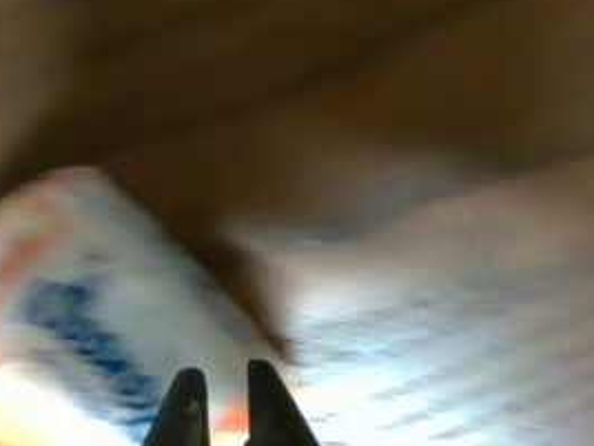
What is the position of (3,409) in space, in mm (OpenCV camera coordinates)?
(-43, 27, 103)

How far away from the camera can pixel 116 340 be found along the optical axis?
10.5 cm

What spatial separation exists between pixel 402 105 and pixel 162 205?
4.3 cm

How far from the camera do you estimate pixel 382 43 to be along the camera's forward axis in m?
0.114

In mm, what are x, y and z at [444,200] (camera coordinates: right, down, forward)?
(24, -4, 121)

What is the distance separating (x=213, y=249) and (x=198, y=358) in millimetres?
21

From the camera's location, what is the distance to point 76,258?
0.349 ft

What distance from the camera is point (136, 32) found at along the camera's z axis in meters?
0.114

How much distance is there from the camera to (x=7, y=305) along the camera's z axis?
10.3 centimetres

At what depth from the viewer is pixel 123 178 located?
0.397ft

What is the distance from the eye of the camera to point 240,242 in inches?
4.87

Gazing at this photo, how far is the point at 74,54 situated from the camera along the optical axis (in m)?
0.115

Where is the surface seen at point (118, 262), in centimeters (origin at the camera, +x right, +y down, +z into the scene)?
(-2.8, 0.6, 11.0)

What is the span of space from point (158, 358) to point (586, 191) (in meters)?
0.072

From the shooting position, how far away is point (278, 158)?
12.0cm

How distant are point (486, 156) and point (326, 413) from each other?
0.173 feet

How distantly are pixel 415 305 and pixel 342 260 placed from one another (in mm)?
15

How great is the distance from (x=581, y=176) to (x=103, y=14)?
8.1 cm

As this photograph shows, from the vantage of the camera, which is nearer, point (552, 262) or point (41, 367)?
point (41, 367)

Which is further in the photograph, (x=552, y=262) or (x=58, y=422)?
(x=552, y=262)
